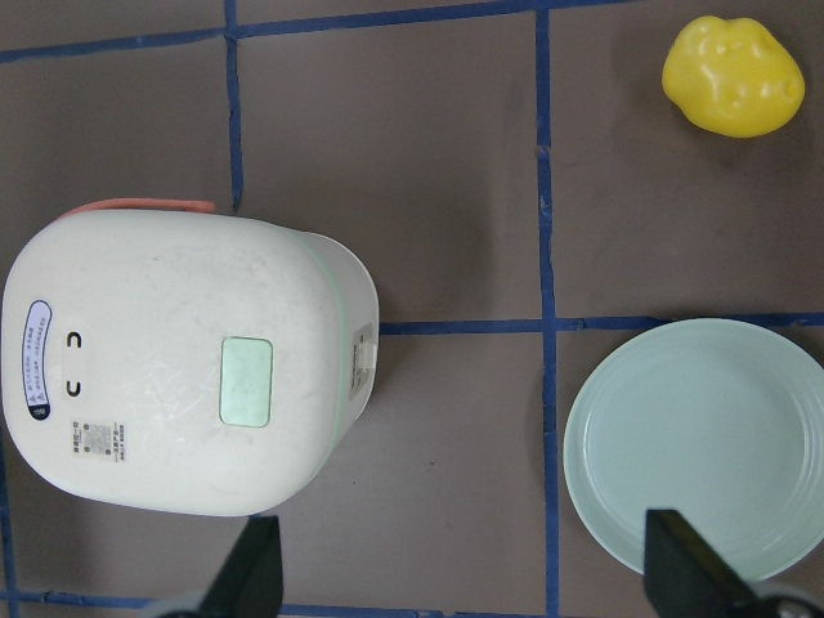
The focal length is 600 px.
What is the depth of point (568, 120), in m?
0.447
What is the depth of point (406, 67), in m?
0.460
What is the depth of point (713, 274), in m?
0.443
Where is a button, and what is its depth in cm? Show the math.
Position in the image: (247, 357)
Opposite edges: (244, 425), (248, 337)
Apparent span = √((248 - 244)² + (425 - 337)²) = 88 px
True span ≈ 4.5 cm
Depth = focal length · true span / apparent span = 600 · 4.5 / 88 = 30.7 cm
